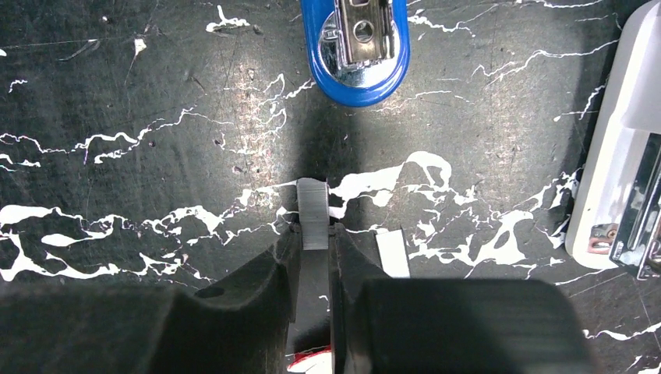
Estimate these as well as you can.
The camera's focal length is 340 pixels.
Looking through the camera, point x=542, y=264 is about 15.7 cm away.
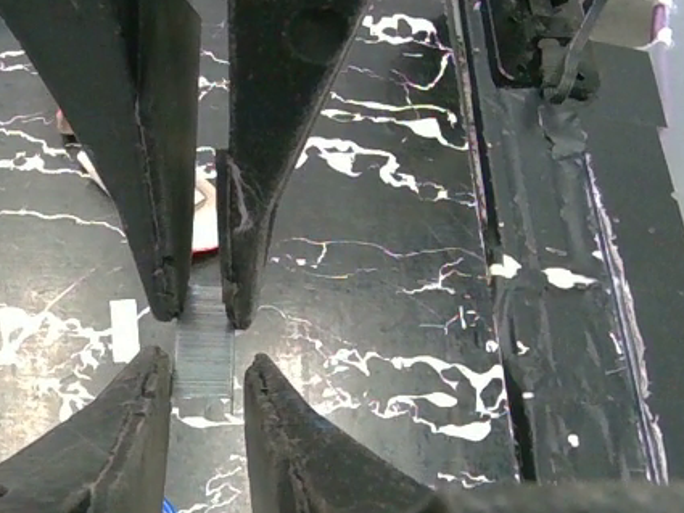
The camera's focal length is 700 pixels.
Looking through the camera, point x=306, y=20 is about 8.9 cm away.
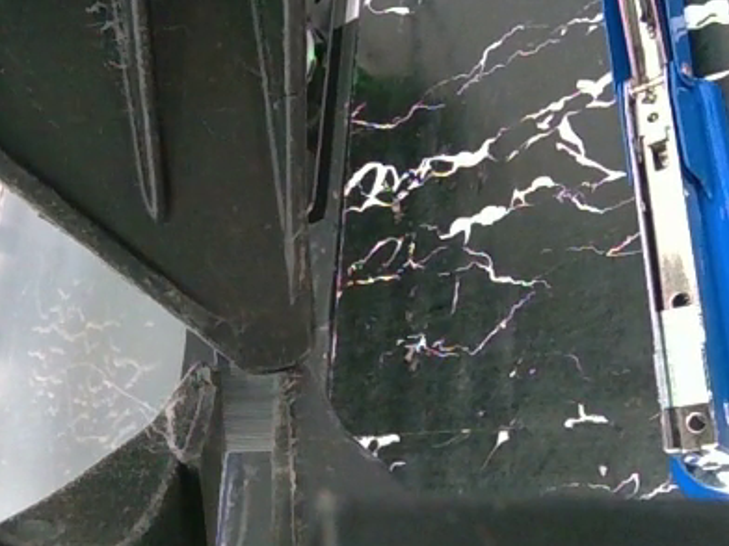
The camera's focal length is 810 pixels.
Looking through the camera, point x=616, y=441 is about 28.8 cm away.
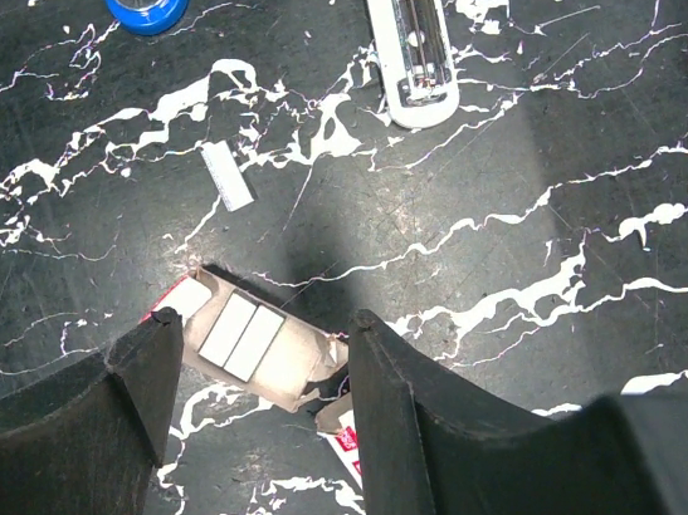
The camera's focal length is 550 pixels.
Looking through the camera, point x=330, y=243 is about 24.5 cm away.
